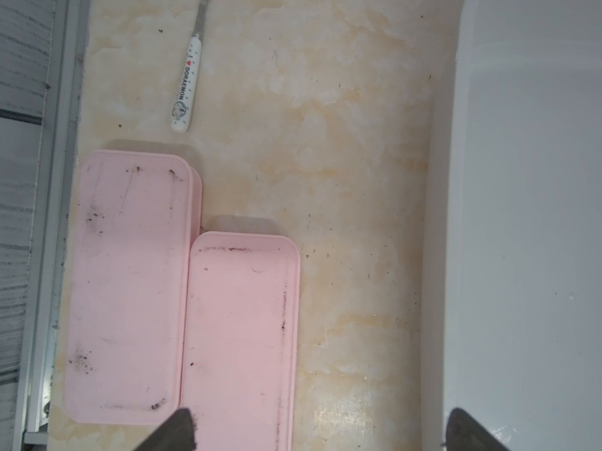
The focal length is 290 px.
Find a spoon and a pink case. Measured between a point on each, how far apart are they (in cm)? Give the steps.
Spoon: pixel (187, 80), depth: about 25.4 cm
Pink case: pixel (243, 360), depth: about 22.8 cm
Difference in the image plane: about 23.1 cm
Depth difference = 25.4 - 22.8 = 2.6 cm
Distance = sqrt(difference in the image plane^2 + depth difference^2) = sqrt(23.1^2 + 2.6^2) = 23.2 cm
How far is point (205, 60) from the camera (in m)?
0.26
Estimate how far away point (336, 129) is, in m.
0.26
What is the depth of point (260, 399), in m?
0.23
